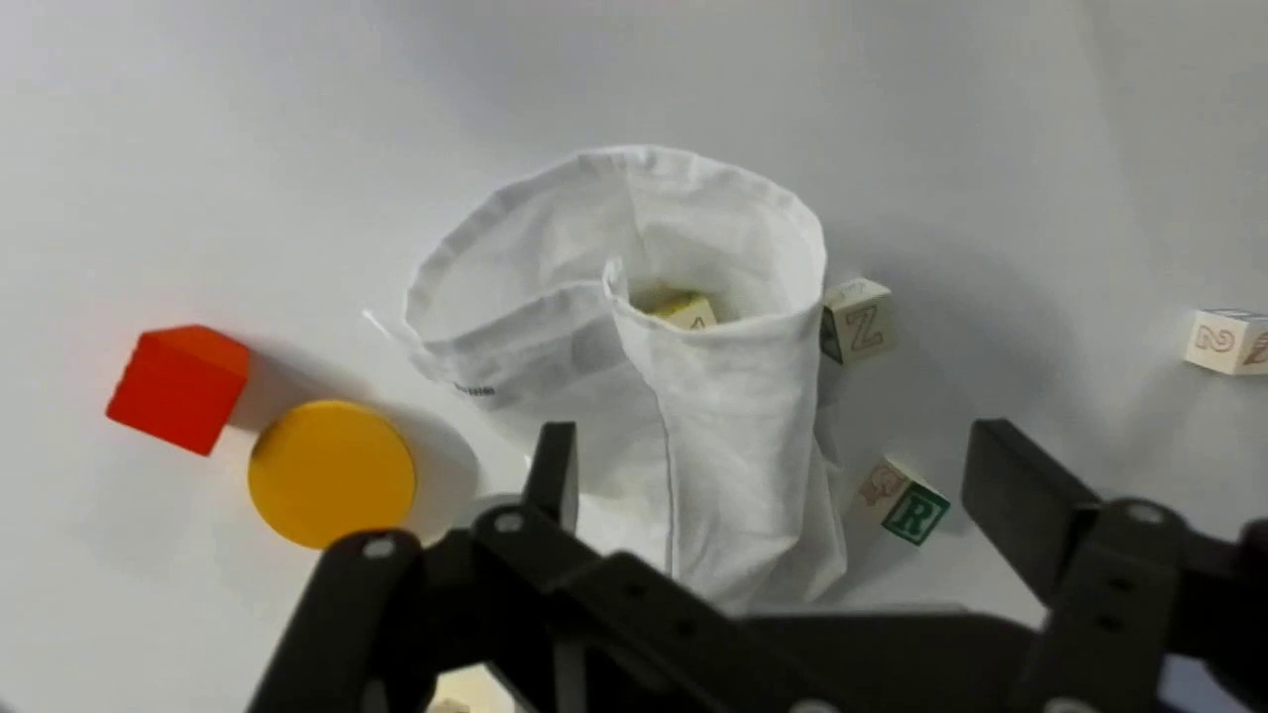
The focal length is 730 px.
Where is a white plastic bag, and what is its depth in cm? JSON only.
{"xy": [733, 417], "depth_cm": 27.5}
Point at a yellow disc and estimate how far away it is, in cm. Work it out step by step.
Location: (332, 472)
Endpoints: (250, 494), (409, 448)
Apparent size = √((409 − 250)² + (494 − 448)²) = 166 px
True size ≈ 7.1 cm
Depth = focal length × true size ÷ apparent size = 730 × 7.1 ÷ 166 = 31.2 cm
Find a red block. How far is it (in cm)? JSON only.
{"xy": [178, 386], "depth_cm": 29.2}
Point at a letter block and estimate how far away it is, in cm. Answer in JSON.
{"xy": [690, 313], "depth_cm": 31.8}
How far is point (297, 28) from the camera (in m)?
0.290
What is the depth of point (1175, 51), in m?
0.356
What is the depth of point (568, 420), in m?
0.302
